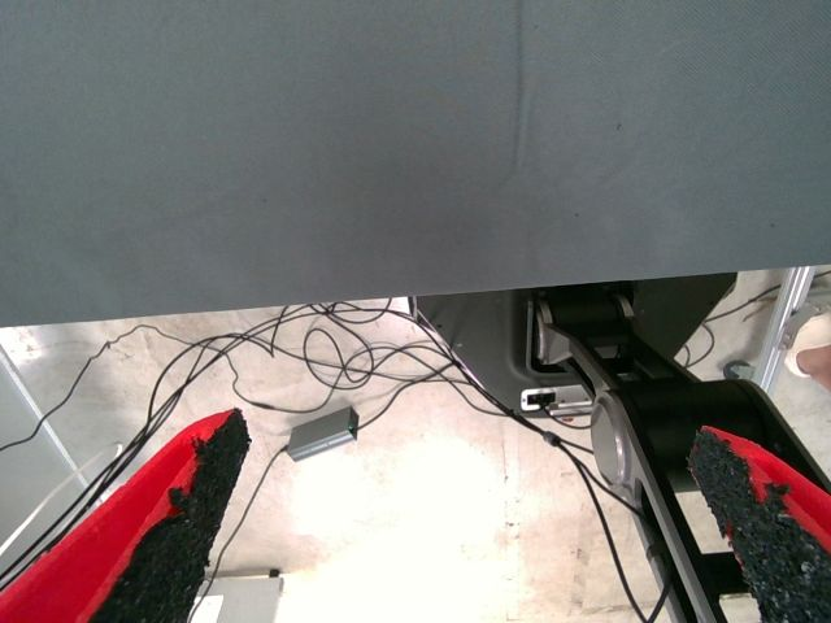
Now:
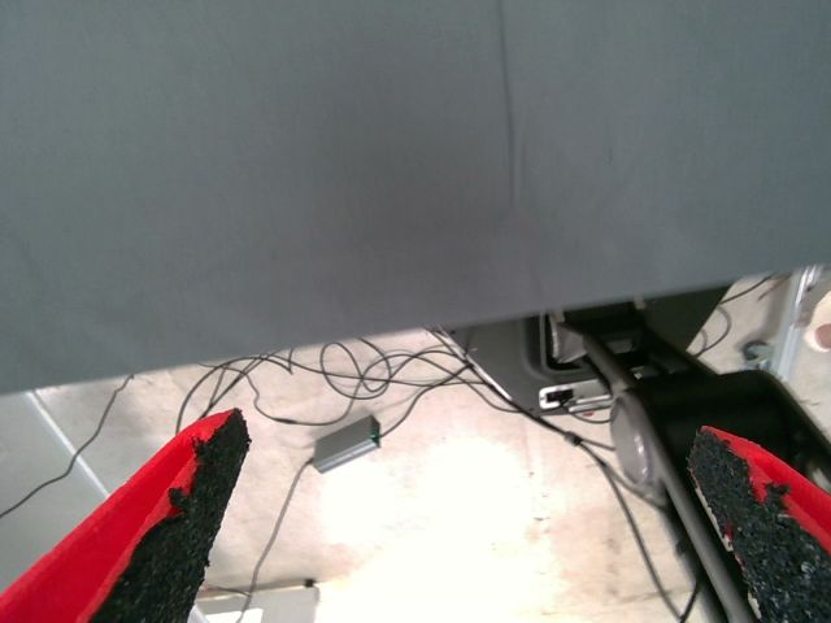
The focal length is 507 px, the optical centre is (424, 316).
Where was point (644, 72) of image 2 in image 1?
[663, 39]
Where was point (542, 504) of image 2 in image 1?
[514, 509]
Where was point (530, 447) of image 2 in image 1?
[507, 450]
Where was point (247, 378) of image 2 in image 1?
[226, 358]
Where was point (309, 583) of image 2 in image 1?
[274, 573]
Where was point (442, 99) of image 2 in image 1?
[453, 48]
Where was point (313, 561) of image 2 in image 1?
[280, 551]
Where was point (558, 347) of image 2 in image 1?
[544, 348]
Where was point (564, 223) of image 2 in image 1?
[567, 194]
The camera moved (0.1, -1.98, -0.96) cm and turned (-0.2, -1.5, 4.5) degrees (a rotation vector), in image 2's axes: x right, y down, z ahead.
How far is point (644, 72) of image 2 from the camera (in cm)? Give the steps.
Match in image 1: (663, 39)
Lens distortion: small
Corrected for the turn = (663, 39) rotated by (0.2, 1.5, -4.5) degrees = (657, 15)
Parallax in y = 15 - 72 = -57 px
Pixels from centre = 15 - 316 = -301 px
Depth = (focal length * move down - pixels from centre * move ahead) / parallax = (507 * (-1.98) - (-301) * (-0.96)) / (-57) = (-1003.86 - 288.96) / (-57) = -1292.82 / (-57) = 22.7 cm
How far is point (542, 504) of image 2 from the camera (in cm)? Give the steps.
Match in image 1: (514, 509)
Lens distortion: small
Corrected for the turn = (514, 509) rotated by (0.2, 1.5, -4.5) degrees = (543, 500)
Parallax in y = 500 - 504 = -4 px, too small to triangulate
Estimated depth ≈ 176.6 cm
